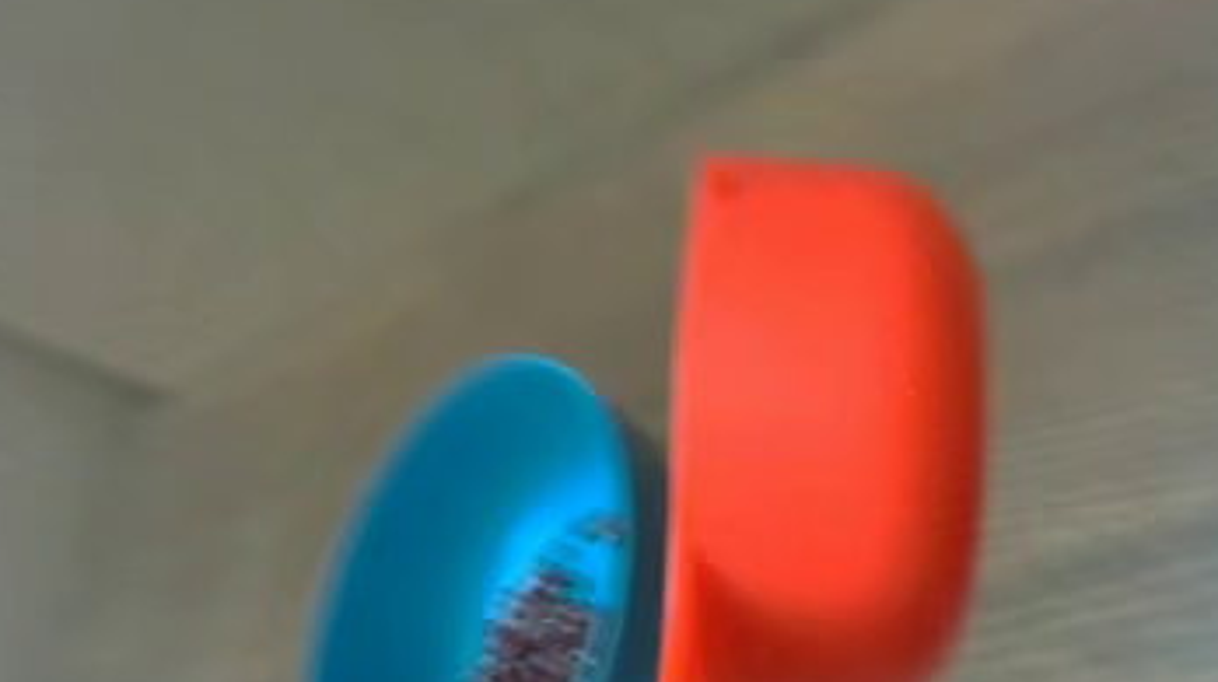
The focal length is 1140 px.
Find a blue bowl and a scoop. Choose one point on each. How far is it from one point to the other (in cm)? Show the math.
Blue bowl: at (516, 459), depth ≈ 41.6 cm
Scoop: at (827, 435), depth ≈ 9.9 cm
Gap across the image ≈ 7.8 cm
Depth gap = 41.6 - 9.9 = 31.7 cm
Total distance = √(gap across the image² + depth gap²) = √(7.8² + 31.7²) = 32.6 cm
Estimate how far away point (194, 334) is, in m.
0.889
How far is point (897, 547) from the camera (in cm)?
10.1
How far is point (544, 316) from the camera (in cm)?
59.0
